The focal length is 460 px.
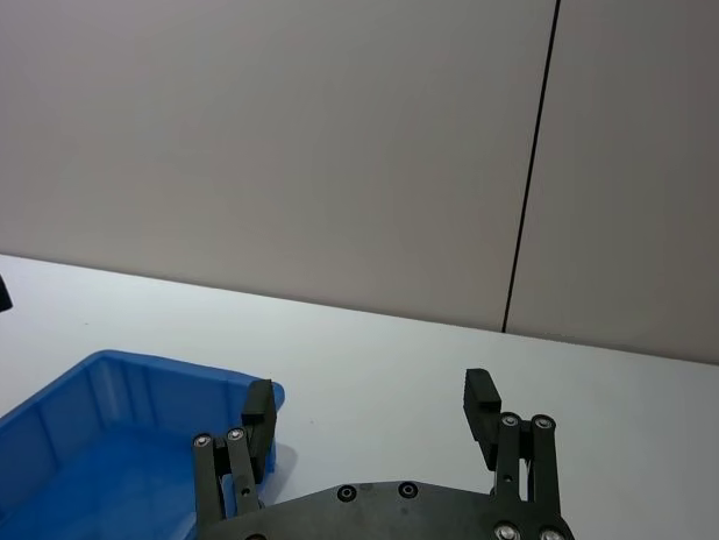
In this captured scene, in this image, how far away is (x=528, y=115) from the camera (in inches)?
18.81

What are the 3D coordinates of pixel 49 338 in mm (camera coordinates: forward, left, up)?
(534, 366, -81)

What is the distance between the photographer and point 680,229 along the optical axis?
47.8 centimetres

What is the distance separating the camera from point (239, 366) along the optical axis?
1.633 feet

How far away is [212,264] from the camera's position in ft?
2.182

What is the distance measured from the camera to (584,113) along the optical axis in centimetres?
46.2

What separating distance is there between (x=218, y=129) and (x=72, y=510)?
43.7 cm

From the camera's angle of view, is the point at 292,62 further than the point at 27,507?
Yes

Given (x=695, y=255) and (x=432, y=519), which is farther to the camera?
(x=695, y=255)

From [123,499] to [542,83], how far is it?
1.726 feet

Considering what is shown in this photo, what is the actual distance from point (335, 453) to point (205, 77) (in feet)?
1.516

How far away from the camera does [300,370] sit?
492 mm

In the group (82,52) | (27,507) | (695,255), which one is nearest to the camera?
(27,507)

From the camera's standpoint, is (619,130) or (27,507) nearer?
(27,507)

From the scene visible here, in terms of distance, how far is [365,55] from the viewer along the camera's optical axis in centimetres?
50.0

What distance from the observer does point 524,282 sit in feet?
1.799

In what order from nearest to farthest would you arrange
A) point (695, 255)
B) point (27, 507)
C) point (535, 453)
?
point (535, 453)
point (27, 507)
point (695, 255)

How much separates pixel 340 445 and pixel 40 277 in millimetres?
561

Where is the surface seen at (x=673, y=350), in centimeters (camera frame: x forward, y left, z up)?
(53.2, -36.6, -9.5)

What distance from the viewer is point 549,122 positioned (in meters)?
0.475

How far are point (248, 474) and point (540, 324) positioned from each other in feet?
1.658

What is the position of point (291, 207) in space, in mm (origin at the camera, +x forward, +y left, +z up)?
(596, 88, 81)

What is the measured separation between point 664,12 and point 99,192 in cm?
71.1
